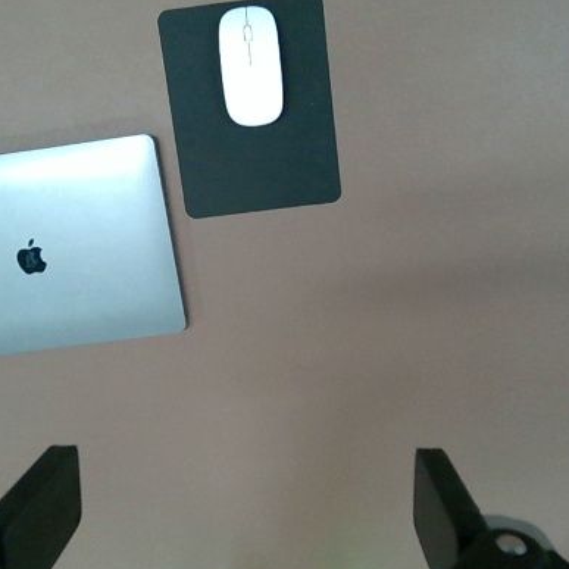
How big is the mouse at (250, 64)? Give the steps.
Physical span ≈ 11.3 cm
Endpoints: (246, 6), (256, 126)
Apparent span = √((256 - 246)² + (126 - 6)²) = 120 px
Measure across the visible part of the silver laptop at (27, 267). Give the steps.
Physical span ≈ 21.1 cm
Endpoints: (12, 154), (39, 349)
Apparent span = √((39 - 12)² + (349 - 154)²) = 197 px
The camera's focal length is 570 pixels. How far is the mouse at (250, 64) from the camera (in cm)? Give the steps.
Distance from the camera = focal length · physical span / apparent span = 570 · 11.3 / 120 = 53.7 cm
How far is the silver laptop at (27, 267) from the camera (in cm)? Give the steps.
Distance from the camera = focal length · physical span / apparent span = 570 · 21.1 / 197 = 61.1 cm
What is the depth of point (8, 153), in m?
0.581
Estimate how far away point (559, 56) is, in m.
0.572
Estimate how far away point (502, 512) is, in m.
0.678
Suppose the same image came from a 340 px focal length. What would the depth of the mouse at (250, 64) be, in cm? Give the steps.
Distance from the camera = focal length · physical span / apparent span = 340 · 11.3 / 120 = 32.0 cm
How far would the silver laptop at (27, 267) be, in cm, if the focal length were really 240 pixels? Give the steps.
Distance from the camera = focal length · physical span / apparent span = 240 · 21.1 / 197 = 25.7 cm
